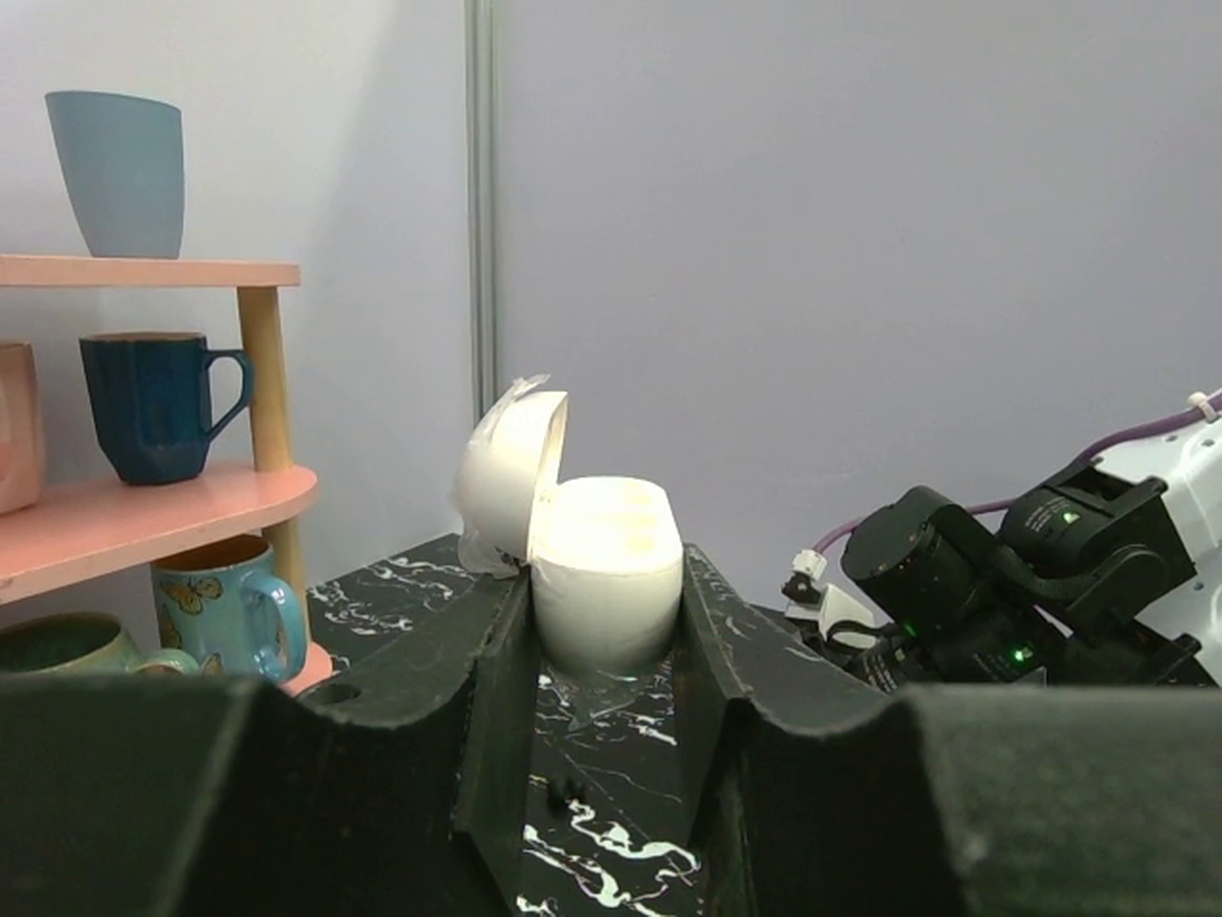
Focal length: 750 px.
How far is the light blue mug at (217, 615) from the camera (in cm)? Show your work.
Actual size ≈ 10.8 cm
Edge pixels: (159, 625), (300, 602)
Size in the image = √((300 - 159)² + (625 - 602)²) = 143 px
Distance from the camera = focal length × actual size / size in the image = 750 × 10.8 / 143 = 56.6 cm
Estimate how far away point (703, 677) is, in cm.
8.3
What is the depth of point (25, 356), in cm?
48.6
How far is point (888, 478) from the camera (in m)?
0.801
